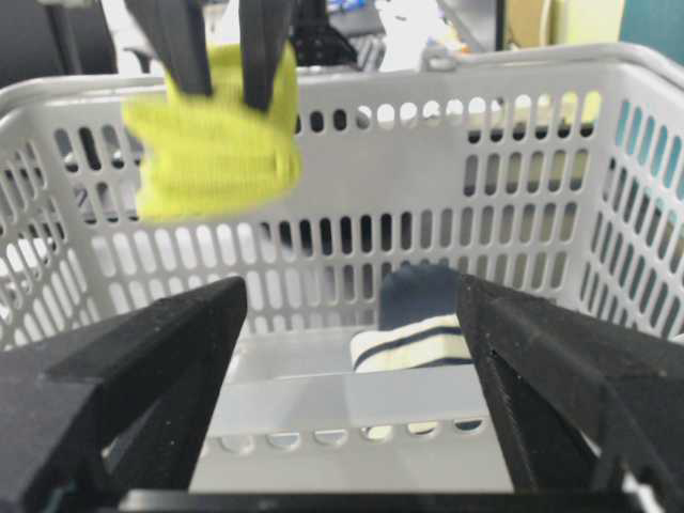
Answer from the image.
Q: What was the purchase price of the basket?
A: The price of the basket cannot be determined from this photo.
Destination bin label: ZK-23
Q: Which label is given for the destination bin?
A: The destination bin label is ZK-23.
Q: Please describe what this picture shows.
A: The picture shows a slotted basket with a folded dark and cream fabric item inside, a blurry yellow item held by dark fingers above it, and black gripper jaws in the foreground.
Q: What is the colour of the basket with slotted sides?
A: The basket is light grey.
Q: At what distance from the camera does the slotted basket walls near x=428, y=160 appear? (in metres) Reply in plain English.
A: Somewhere near 0.459m.
